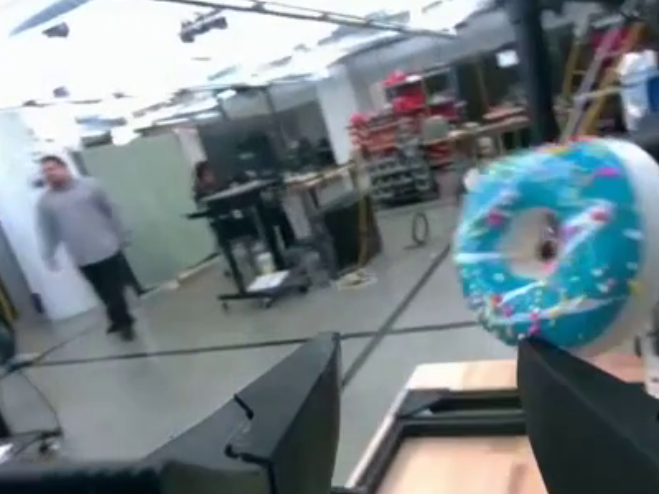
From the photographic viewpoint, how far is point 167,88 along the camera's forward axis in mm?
5772

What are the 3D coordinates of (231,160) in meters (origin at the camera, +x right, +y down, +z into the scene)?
(-0.803, -0.719, 4.601)

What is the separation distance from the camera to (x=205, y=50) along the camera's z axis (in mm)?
5737

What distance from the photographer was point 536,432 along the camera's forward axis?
9.2 centimetres

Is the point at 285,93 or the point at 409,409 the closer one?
the point at 409,409

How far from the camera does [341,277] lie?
185.34 inches

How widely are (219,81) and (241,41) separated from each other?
46.6 centimetres

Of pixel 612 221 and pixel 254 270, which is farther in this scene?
pixel 254 270

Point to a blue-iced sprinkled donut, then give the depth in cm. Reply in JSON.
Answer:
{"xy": [562, 239], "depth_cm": 9.7}

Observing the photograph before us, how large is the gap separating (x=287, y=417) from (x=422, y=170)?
5.287 m

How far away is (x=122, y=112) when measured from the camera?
5.676m

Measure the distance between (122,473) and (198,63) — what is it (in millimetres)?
6183

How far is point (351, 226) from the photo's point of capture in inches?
185.10

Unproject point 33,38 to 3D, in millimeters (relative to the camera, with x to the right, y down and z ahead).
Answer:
(-2666, -1890, 5203)

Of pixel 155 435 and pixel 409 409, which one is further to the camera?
pixel 155 435

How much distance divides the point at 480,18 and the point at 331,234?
2.999 m

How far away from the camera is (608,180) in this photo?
3.60 inches

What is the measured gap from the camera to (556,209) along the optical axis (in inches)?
3.90
